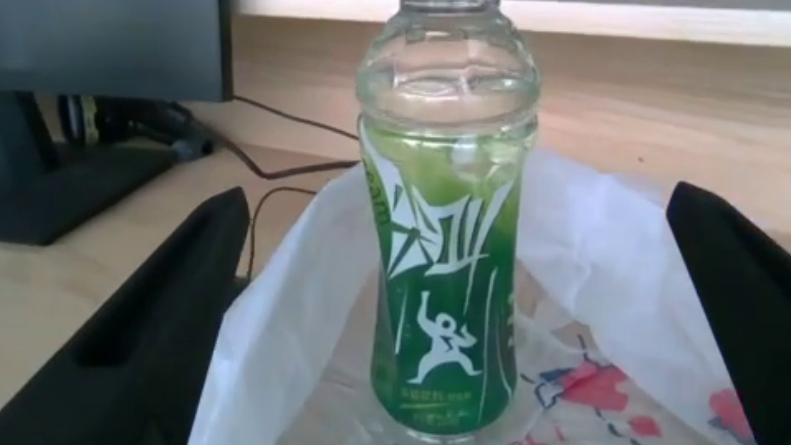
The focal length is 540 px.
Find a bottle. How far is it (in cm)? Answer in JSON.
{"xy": [445, 83], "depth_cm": 16.9}
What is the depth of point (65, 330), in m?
0.332
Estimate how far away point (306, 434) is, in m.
0.245
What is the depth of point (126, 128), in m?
0.587
